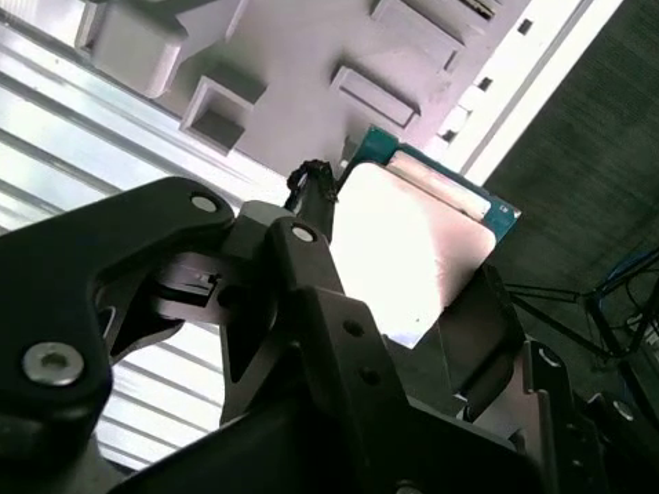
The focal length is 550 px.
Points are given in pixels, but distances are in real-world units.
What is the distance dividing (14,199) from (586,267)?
1255 millimetres

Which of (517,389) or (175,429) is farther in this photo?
(175,429)

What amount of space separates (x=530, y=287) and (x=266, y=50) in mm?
1112

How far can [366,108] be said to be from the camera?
34.4cm

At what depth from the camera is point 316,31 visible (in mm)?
336

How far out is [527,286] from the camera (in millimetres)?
1314

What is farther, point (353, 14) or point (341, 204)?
point (353, 14)

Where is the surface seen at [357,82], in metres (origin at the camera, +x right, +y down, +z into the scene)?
(0.018, -0.100, 0.338)

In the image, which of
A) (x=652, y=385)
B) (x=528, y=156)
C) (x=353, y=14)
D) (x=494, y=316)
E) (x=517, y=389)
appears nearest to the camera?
(x=517, y=389)

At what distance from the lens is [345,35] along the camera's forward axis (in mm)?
336

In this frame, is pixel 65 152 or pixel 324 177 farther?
pixel 65 152

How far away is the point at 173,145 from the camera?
39.0cm

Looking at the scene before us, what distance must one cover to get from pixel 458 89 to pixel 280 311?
0.28m

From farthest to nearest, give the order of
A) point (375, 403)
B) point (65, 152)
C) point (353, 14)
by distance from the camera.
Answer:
point (65, 152), point (353, 14), point (375, 403)

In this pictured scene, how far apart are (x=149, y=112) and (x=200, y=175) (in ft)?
0.17

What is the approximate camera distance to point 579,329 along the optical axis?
1.34 meters

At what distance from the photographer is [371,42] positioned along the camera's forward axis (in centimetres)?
33.5

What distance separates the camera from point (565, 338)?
1.41m

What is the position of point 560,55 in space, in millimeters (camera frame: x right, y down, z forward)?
(142, -117, 333)

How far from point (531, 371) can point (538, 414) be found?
0.052 ft

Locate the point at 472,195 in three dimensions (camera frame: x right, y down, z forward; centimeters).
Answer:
(3.7, -1.3, 14.0)

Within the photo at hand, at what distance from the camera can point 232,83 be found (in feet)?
1.10

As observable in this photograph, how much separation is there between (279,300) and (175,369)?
0.43 meters
